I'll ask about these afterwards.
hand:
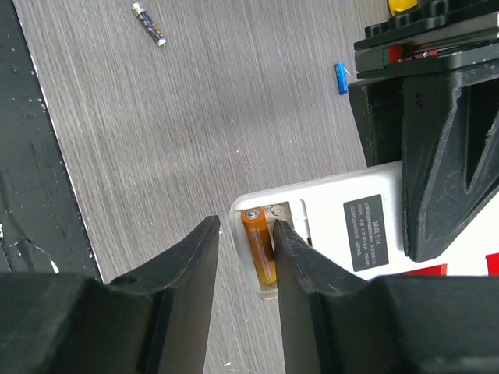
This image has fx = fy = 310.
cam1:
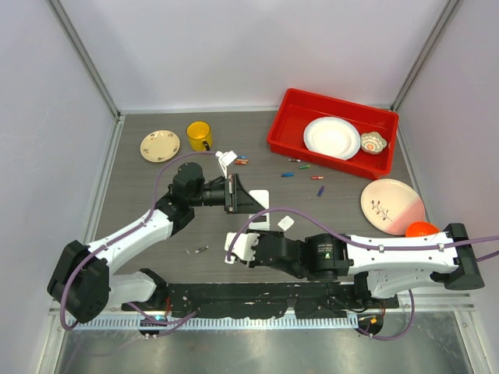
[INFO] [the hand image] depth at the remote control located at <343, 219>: 13.3 centimetres.
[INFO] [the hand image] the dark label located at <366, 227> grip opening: 1.7 centimetres.
